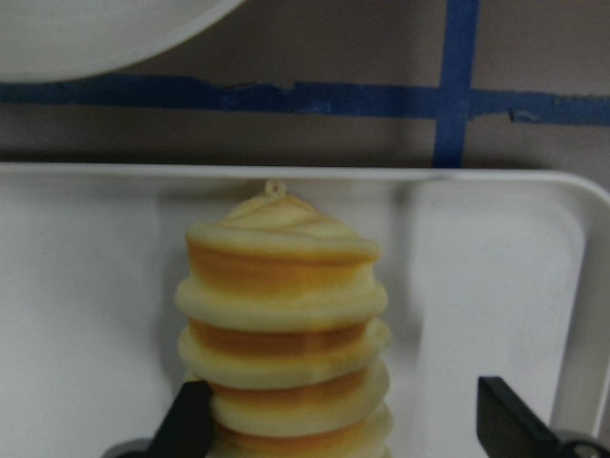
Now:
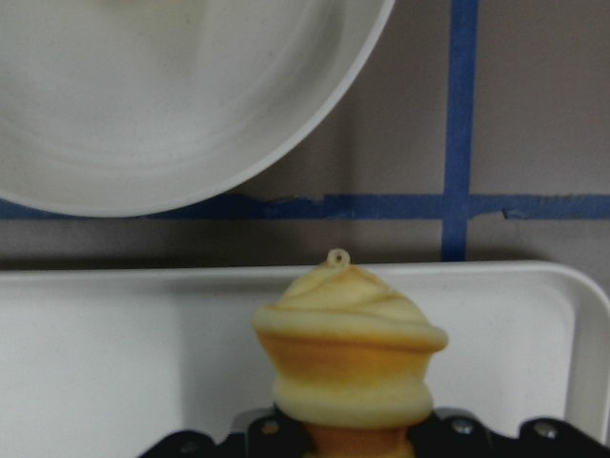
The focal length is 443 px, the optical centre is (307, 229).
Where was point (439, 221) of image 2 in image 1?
[433, 121]
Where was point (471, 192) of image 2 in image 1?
[472, 86]
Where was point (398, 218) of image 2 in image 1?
[383, 116]
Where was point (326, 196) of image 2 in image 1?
[296, 84]
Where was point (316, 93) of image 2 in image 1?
out of view
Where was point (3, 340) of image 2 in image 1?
out of view
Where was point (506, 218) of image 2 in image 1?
[513, 120]
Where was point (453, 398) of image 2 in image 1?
[437, 335]
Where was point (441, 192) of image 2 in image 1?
[437, 84]
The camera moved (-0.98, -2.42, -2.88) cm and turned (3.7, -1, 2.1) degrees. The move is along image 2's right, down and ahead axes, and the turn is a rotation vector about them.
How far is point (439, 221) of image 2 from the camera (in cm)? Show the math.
Same point in image 1: (433, 121)
Lens distortion: small
Without the rotation = (433, 121) rotated by (-3.7, 1, -2.1) degrees = (436, 146)
Disparity in y = 146 − 221 = -75 px
Pixels from centre = 146 − 229 = -83 px
Depth = (focal length × move down − pixels from centre × move ahead) / disparity = (443 × (-2.42) − (-83) × (-2.88)) / (-75) = (-1072.06 − 239.04) / (-75) = -1311.1 / (-75) = 17.5 cm
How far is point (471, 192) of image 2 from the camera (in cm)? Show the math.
Same point in image 1: (472, 86)
Lens distortion: small
Without the rotation = (472, 86) rotated by (-3.7, 1, -2.1) degrees = (473, 110)
Disparity in y = 110 − 192 = -82 px
Pixels from centre = 110 − 229 = -119 px
Depth = (focal length × move down − pixels from centre × move ahead) / disparity = (443 × (-2.42) − (-119) × (-2.88)) / (-82) = (-1072.06 − 342.72) / (-82) = -1414.78 / (-82) = 17.3 cm
